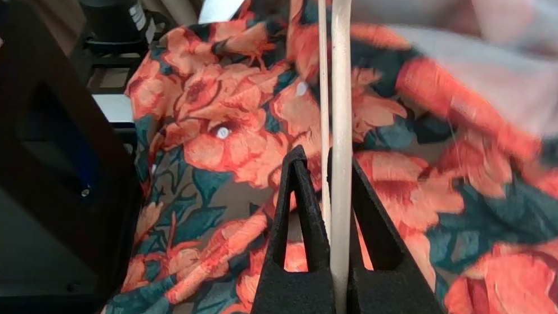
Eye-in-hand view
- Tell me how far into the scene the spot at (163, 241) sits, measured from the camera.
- 34.8cm
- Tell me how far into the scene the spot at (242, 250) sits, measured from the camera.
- 28.4cm
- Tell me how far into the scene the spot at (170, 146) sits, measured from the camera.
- 41.6cm
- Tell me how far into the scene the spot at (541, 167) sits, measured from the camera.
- 23.6cm
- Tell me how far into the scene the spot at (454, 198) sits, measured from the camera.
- 25.0cm
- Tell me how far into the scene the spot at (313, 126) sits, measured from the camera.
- 34.6cm
